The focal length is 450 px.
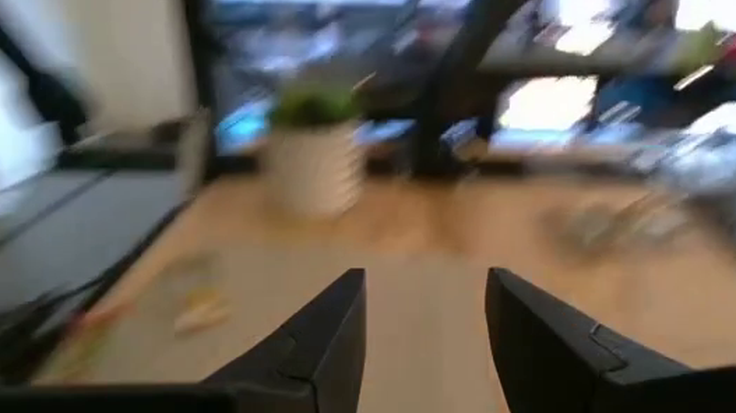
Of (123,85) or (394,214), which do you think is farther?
(123,85)

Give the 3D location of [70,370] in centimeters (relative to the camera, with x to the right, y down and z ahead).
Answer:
(-25.3, 14.0, 39.1)

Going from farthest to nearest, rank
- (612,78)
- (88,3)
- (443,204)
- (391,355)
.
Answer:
(88,3) → (612,78) → (443,204) → (391,355)

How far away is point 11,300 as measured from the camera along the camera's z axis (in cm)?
47.7

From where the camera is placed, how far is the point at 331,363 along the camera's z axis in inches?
2.71

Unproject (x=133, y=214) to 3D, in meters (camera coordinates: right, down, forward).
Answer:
(-0.331, 0.011, 0.652)

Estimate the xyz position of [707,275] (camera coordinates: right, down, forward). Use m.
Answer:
(0.394, 0.080, 0.506)

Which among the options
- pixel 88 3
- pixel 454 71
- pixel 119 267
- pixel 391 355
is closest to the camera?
pixel 391 355

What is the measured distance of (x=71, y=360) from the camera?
401mm

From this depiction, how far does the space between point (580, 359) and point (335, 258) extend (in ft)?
1.61

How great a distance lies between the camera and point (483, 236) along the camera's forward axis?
1.945ft

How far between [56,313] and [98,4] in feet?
10.40

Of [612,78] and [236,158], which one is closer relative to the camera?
[236,158]

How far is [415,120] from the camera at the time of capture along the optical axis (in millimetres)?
713

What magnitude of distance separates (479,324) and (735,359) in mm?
228

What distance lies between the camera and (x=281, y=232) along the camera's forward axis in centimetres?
60.3

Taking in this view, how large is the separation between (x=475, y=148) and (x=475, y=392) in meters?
0.53

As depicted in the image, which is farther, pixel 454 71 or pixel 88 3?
pixel 88 3

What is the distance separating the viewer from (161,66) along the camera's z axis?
3135 mm

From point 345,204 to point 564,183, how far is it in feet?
1.25

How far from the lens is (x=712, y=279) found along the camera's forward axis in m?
0.50

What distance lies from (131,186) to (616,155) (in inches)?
33.09

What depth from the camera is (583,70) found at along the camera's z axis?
982mm
